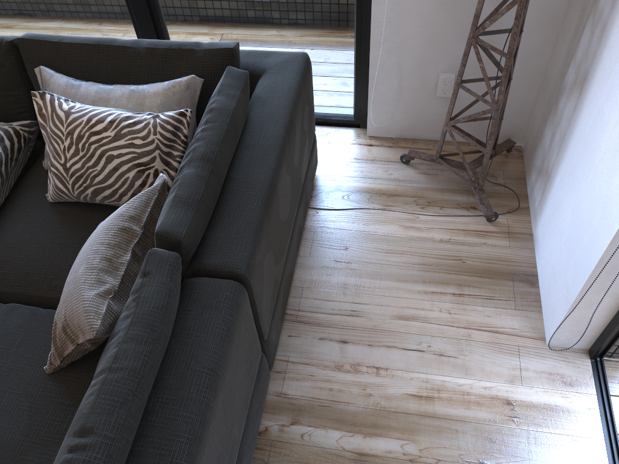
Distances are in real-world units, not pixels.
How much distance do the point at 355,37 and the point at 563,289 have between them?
1.25 meters

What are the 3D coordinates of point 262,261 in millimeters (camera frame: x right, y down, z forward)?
(-127, 58, 1430)

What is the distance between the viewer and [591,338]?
170cm

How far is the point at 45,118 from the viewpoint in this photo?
1.66 meters

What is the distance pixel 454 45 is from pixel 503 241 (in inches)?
30.6

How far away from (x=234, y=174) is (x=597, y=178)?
100 cm

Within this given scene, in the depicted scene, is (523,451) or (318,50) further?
(318,50)

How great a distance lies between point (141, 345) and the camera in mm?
1088

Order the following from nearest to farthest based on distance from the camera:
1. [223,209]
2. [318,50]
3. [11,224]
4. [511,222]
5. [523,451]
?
1. [223,209]
2. [523,451]
3. [11,224]
4. [511,222]
5. [318,50]

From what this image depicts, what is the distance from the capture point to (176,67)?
177 cm

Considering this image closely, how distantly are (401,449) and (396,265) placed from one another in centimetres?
67

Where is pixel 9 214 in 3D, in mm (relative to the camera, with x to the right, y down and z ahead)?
(-989, -86, 1767)

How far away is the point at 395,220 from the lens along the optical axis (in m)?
2.15

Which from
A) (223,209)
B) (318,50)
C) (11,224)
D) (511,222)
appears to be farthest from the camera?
(318,50)

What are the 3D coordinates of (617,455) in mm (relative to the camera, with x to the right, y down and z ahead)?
(904, 631, 1573)

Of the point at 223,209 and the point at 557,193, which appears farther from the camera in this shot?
the point at 557,193

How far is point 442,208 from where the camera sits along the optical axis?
2.17 metres

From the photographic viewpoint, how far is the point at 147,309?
1.13m

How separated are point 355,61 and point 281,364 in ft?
4.26

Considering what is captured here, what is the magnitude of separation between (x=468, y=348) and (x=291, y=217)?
73 centimetres

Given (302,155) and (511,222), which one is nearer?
(302,155)

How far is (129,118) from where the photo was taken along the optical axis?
1608 mm

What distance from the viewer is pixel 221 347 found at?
47.1 inches
